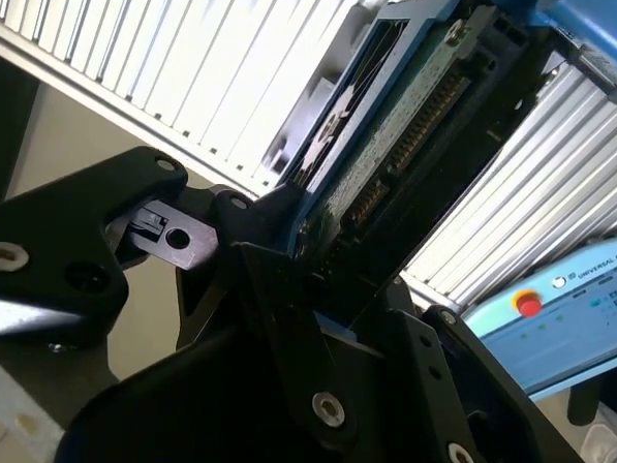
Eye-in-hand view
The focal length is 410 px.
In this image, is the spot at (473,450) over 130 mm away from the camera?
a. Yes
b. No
b. No
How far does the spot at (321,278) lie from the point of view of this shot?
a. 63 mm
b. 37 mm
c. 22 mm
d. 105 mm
d. 105 mm
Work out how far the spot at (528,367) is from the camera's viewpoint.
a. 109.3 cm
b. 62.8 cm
b. 62.8 cm
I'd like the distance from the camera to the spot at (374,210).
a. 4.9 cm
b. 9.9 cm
b. 9.9 cm
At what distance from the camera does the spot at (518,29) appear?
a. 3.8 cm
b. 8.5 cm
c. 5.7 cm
b. 8.5 cm
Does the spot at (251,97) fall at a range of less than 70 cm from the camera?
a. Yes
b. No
a. Yes
